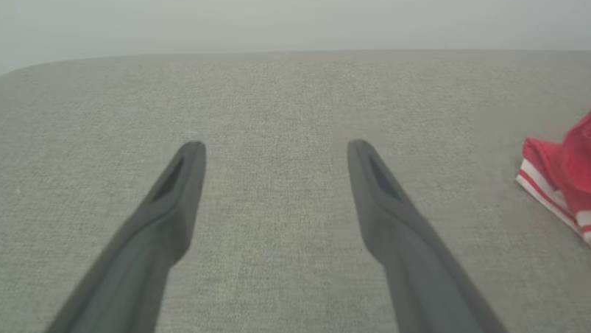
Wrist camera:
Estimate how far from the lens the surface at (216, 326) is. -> 18.8 cm
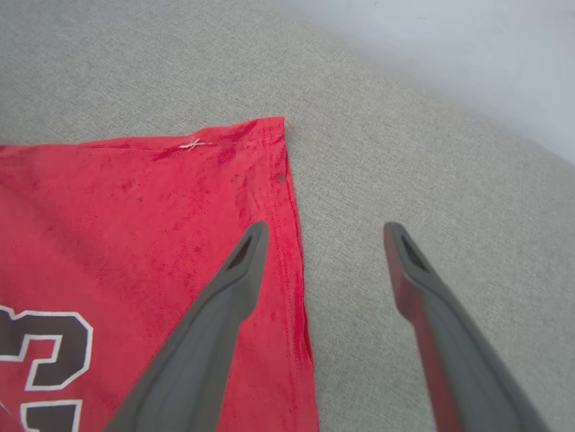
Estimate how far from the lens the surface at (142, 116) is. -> 26.5 cm
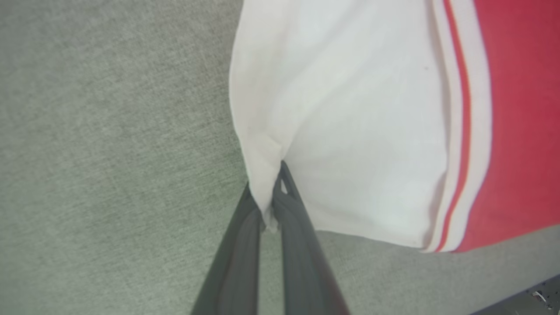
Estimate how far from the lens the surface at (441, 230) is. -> 11.9 cm
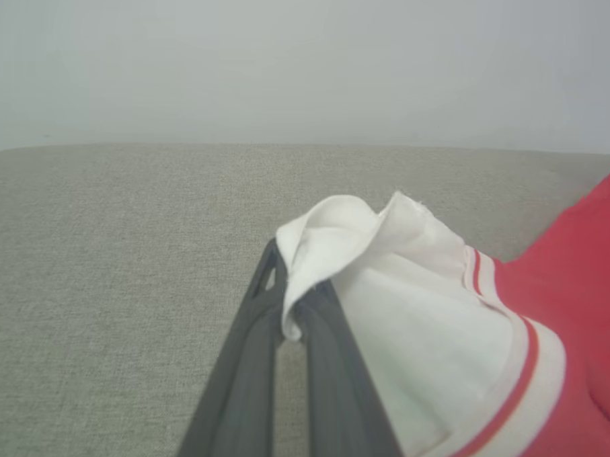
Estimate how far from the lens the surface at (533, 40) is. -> 51.3 cm
